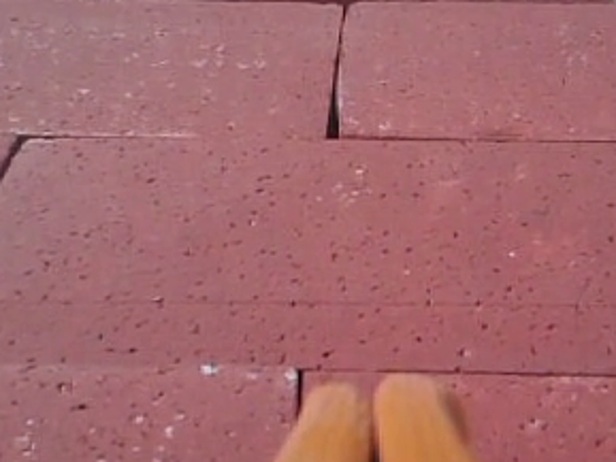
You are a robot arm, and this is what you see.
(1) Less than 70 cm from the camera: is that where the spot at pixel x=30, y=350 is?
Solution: yes
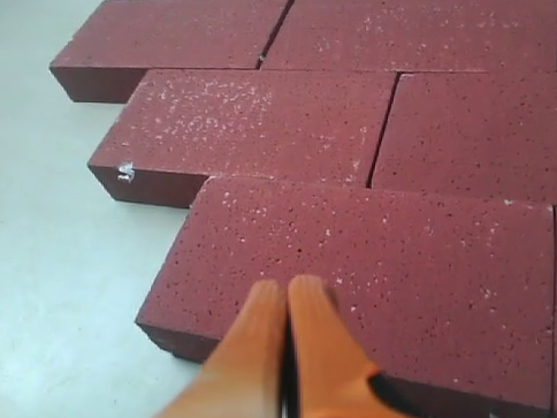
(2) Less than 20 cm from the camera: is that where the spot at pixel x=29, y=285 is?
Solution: no
